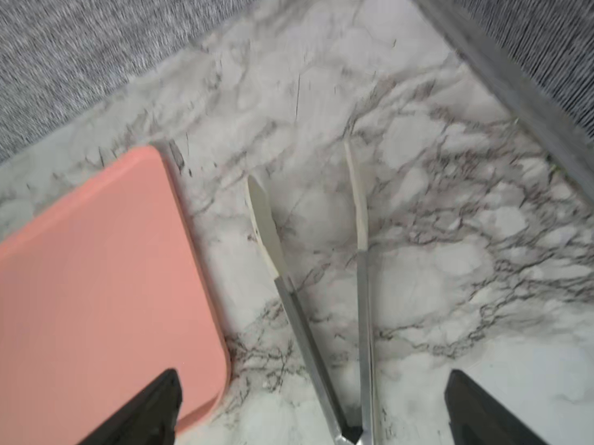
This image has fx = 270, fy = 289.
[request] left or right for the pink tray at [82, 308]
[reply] left
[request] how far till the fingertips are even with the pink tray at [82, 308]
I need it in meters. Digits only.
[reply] 0.149
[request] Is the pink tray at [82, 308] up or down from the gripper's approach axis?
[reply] down
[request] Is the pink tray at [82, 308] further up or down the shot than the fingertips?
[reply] up
